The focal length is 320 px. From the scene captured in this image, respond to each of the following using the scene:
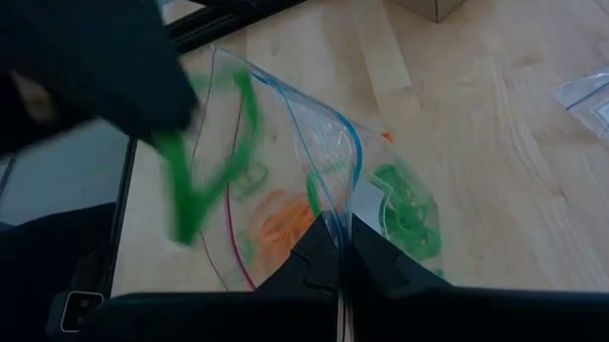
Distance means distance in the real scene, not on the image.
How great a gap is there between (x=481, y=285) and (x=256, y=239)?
0.734 feet

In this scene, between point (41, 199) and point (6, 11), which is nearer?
point (6, 11)

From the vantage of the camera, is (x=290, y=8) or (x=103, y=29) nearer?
(x=103, y=29)

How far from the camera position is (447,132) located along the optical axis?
1.088ft

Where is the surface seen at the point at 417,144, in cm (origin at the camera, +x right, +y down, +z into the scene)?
(11.9, -2.8, 33.8)

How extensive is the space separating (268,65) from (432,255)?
0.345m

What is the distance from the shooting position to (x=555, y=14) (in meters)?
0.342

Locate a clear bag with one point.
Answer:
[311,161]

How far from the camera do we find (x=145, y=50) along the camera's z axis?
78 millimetres

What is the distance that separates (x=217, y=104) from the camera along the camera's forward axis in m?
0.479

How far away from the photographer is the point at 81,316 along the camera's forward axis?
36.4 centimetres

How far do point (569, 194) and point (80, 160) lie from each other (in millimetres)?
2165

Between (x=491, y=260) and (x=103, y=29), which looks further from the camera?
(x=491, y=260)

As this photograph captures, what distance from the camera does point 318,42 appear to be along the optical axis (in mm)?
460

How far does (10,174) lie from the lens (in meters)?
2.050

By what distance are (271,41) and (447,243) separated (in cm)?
38.7

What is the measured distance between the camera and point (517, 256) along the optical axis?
0.865 ft

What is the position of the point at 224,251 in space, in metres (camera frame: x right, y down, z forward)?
(-0.092, 0.093, 0.369)
